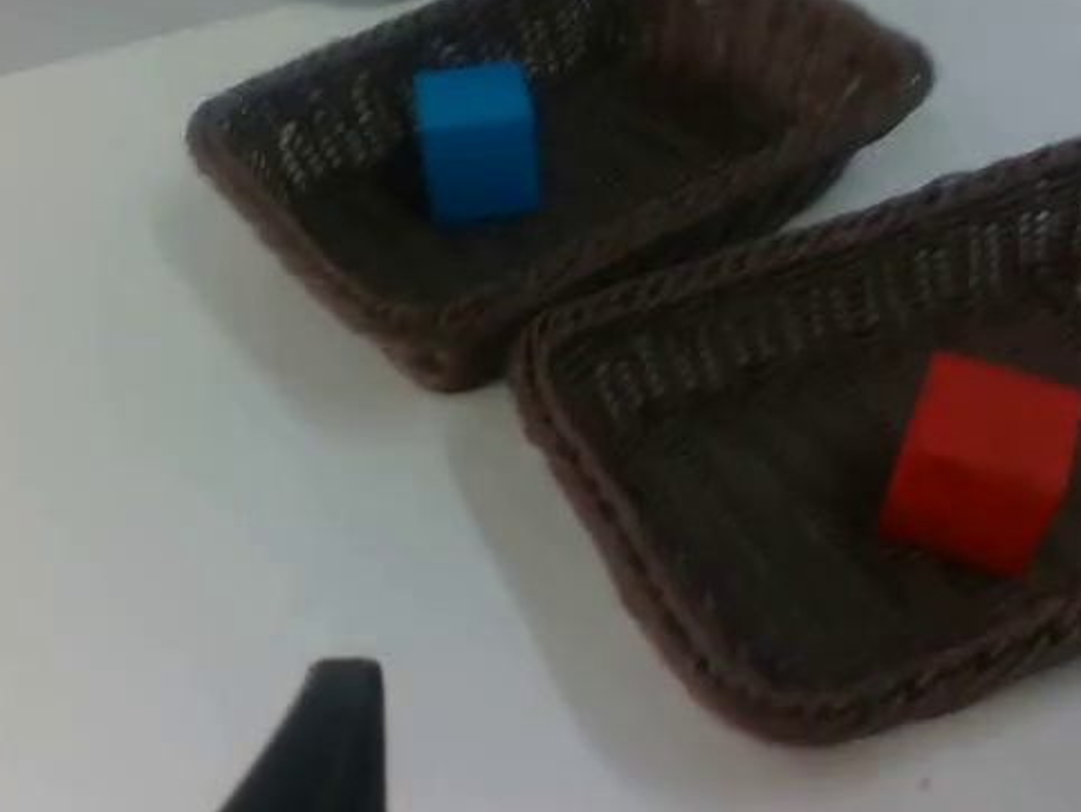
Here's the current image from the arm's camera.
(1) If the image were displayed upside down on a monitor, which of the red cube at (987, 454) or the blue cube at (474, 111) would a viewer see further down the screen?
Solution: the blue cube
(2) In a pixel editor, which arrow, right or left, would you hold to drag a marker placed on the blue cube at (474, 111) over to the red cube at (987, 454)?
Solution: right
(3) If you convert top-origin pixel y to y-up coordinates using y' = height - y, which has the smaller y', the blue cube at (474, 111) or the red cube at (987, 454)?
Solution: the red cube
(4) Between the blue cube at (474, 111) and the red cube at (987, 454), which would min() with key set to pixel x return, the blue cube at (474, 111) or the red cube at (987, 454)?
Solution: the blue cube
